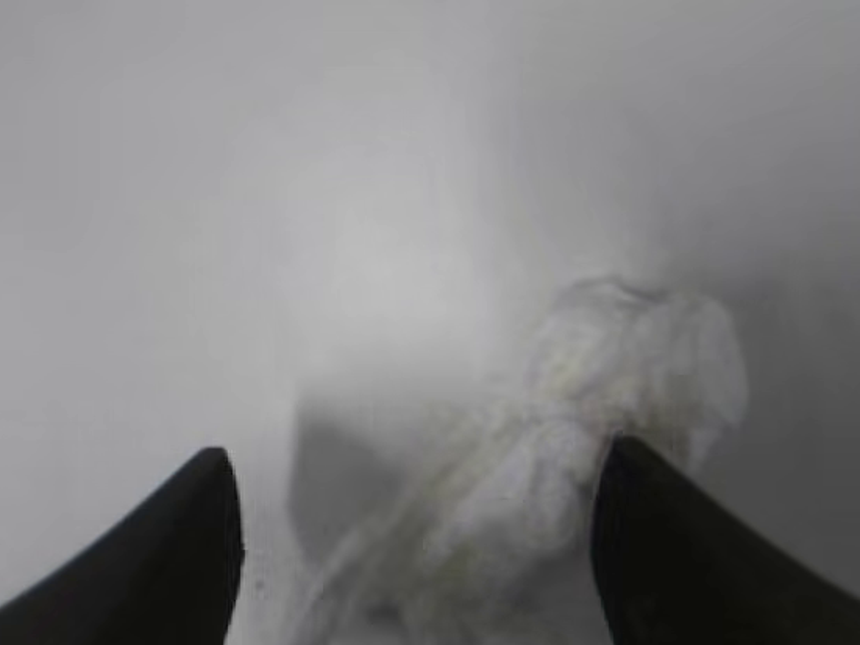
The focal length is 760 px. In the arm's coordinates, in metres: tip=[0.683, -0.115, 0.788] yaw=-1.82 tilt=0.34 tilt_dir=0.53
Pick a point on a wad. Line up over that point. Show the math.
Wad: pixel (548, 467)
Going straight down, the gripper lands at: (427, 493)
Error right in the image ~ 0.019 m
Error up in the image ~ 0.007 m
Image right, in the arm's axes = (cos(yaw), sin(yaw)) = (cos(-1.82), sin(-1.82)) = (-0.247, -0.969)
Image up, in the arm's axes = (-sin(yaw), cos(yaw)) = (0.969, -0.247)
Move = error right * image right + error up * image up = 0.019 * (-0.247, -0.969) + 0.007 * (0.969, -0.247) = (0.002, -0.020) m
New position = tip + move = (0.683, -0.115) + (0.002, -0.020) = (0.685, -0.135) m
Length of the move = sqrt(0.002**2 + (-0.020)**2) = 0.02010 m
Already lined up (within 0.02 m)? 0.02010 >= 0.02, so no
